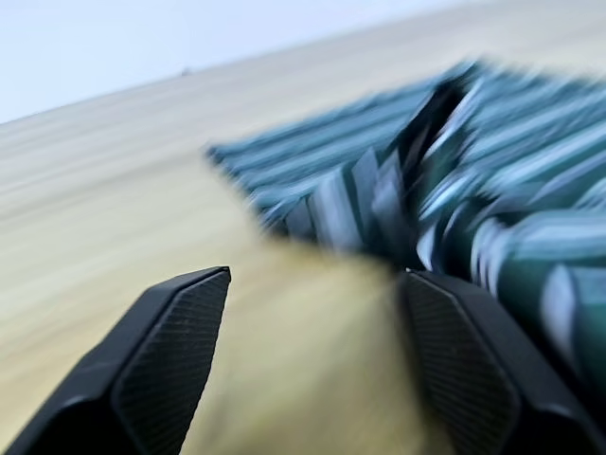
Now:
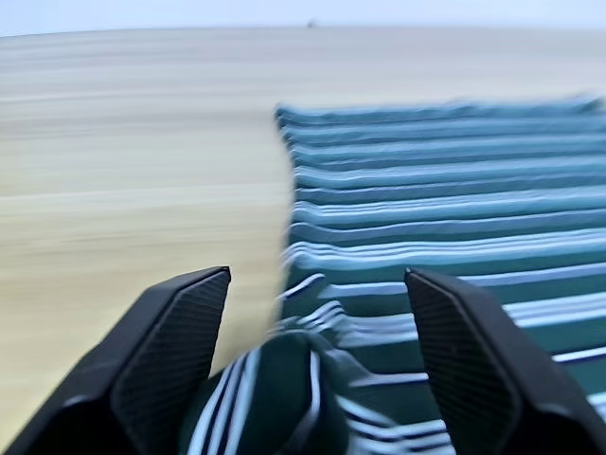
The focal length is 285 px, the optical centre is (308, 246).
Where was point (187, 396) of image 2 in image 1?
on the gripper
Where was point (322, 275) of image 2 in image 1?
moved
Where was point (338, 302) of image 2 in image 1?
moved
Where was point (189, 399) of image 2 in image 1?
on the gripper
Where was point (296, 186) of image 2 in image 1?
moved
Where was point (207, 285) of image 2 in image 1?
on the gripper
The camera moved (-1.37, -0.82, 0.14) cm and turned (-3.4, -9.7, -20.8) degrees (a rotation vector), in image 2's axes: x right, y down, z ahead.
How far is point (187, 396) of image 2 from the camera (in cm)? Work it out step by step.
Same point in image 1: it moves with the camera, so can't triangulate
Depth ≈ 6.7 cm
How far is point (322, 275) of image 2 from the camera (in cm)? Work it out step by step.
Same point in image 1: it moved, so can't triangulate
Depth ≈ 13.8 cm
